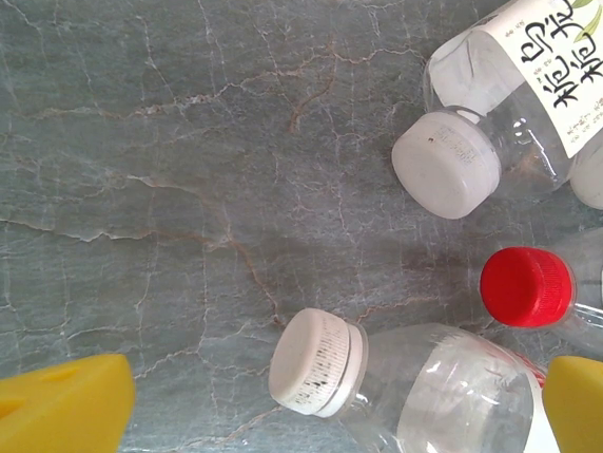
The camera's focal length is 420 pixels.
sideways move to the red-capped bottle at (527, 286) (cm):
right 7.1
sideways move to the white-capped bottle at (316, 359) (cm):
left 0.6
estimated depth of the red-capped bottle at (527, 286) (cm):
15.3
remaining gripper advance to the white-capped bottle at (316, 359) (cm):
2.2
